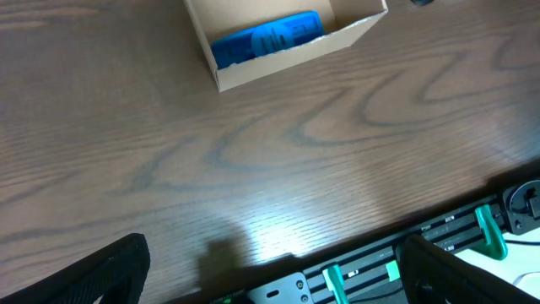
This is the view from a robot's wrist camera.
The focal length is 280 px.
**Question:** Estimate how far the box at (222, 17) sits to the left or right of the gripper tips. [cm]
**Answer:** Left: 6cm

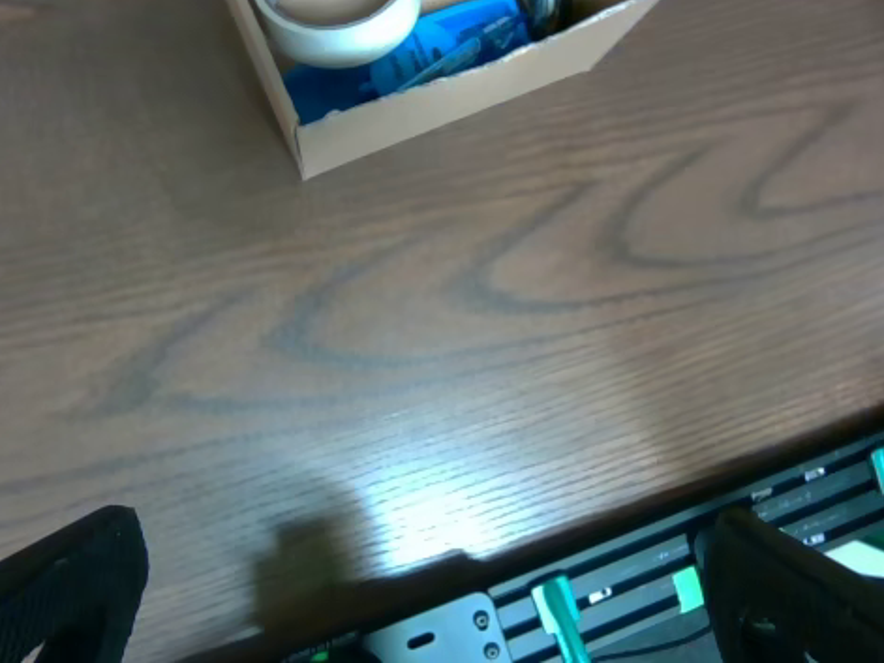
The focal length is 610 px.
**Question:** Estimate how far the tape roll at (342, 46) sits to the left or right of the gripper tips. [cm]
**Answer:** Left: 4cm

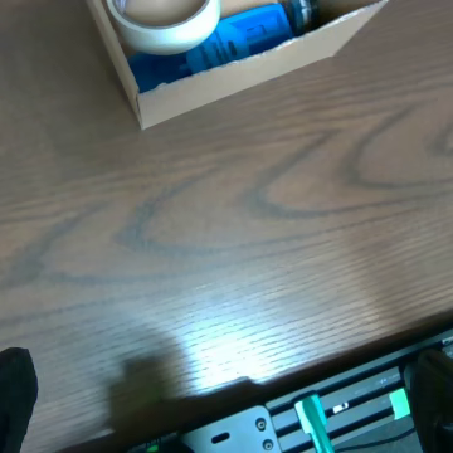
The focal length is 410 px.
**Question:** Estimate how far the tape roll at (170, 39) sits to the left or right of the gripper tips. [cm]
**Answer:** Left: 4cm

